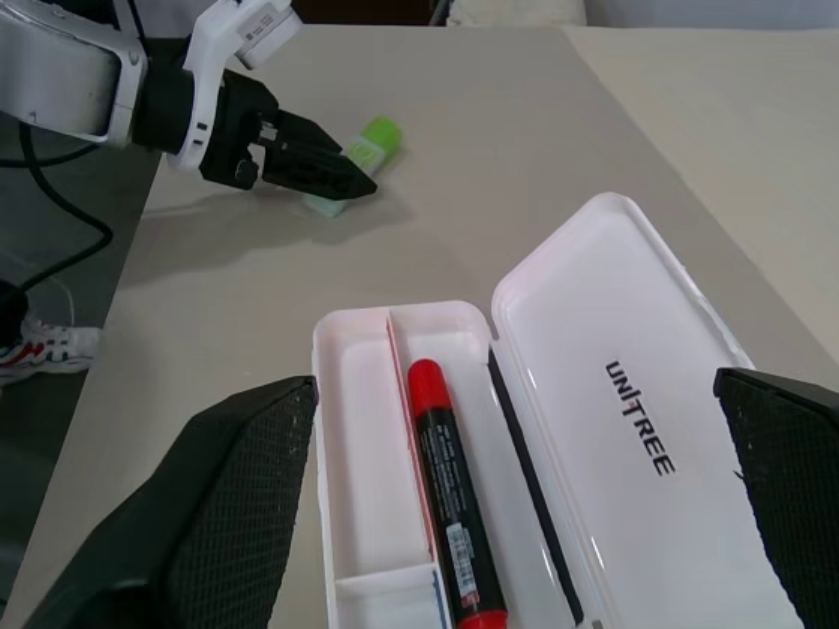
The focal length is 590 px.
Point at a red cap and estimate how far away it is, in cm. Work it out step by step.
Location: (427, 385)
Edge pixels: (409, 391), (443, 381)
Size in the image = sqrt((443 - 409)^2 + (391 - 381)^2) = 35 px
Physical size ≈ 1.7 cm
Depth = focal length * physical size / size in the image = 590 * 1.7 / 35 = 28.7 cm
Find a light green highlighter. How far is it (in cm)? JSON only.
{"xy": [375, 146], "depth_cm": 42.0}
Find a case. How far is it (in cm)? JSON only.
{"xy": [621, 530], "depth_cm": 21.0}
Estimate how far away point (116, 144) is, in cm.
30.7
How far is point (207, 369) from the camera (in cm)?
28.7
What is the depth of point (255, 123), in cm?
33.4
